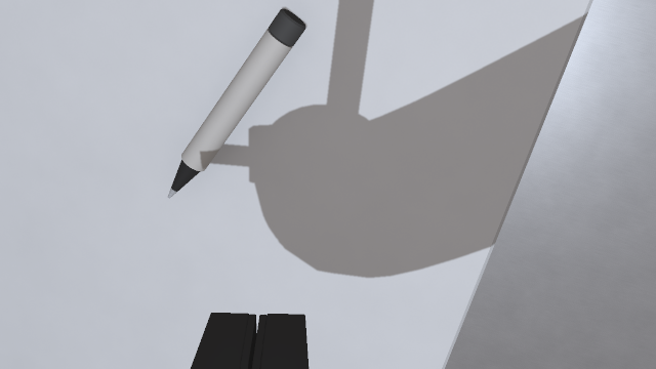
Prompt: Does the marker sit on the left-hand side of the gripper in this picture?
Response: Yes.

Prompt: how far do I still have to push forward to be even with the marker
A rough figure will do. Reply in plain English.
Response: It's 7 inches.

Prompt: Tell me the along-axis distance from the gripper's tips to the spot at (339, 85). A rough figure will do. Reply in plain English.
Response: 7 inches in the pointing direction.

Prompt: gripper pushed 9 inches where it points... still short of the spot at (374, 237)?
Response: No.

Prompt: Which direction and how far sideways to align the fingertips with the spot at (374, 237)? A rough figure will do. Reply in plain English.
Response: From here, 2 inches right.

Prompt: How far do the fingertips need to slide left or right to match up with the spot at (25, 315)? A rough figure will do. Reply in plain English.
Response: 7 inches left to line up with the spot at (25, 315).

Prompt: How far laterally do the gripper fingers have to travel to be aligned with the spot at (339, 85)? A rough figure will do. Reply in plain English.
Response: For the spot at (339, 85): 1 inch right.

